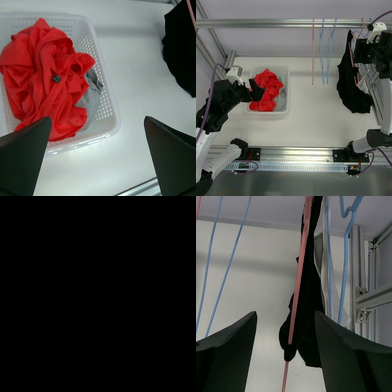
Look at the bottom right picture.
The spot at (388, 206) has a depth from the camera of 519 millimeters.
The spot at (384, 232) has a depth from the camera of 622 millimeters.
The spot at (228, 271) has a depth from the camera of 573 millimeters.
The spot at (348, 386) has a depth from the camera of 73 millimeters.
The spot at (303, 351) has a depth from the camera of 512 millimeters.
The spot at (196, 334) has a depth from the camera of 518 millimeters.
